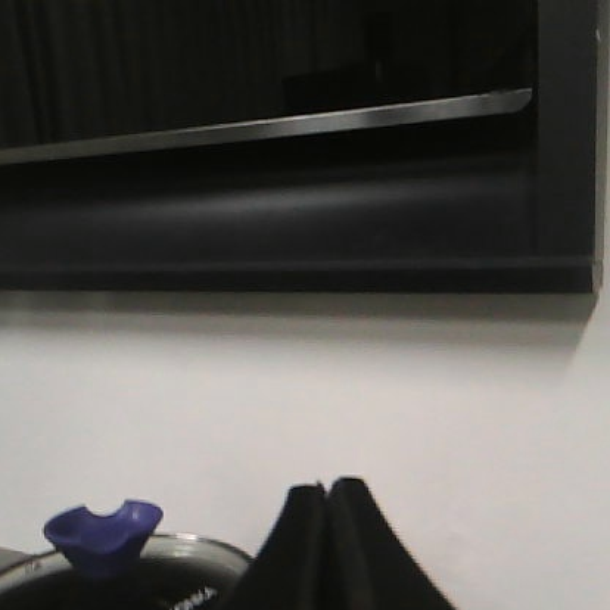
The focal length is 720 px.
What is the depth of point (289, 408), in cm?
63.9
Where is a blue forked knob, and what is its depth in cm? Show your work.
Position in the image: (100, 545)
Endpoints: (102, 516), (110, 578)
Apparent span = sqrt((110 - 102)^2 + (578 - 516)^2) = 63 px
Physical span ≈ 3.3 cm
Distance from the camera = focal length * physical span / apparent span = 720 * 3.3 / 63 = 37.7 cm
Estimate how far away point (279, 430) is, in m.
0.645
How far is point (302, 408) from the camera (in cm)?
63.3
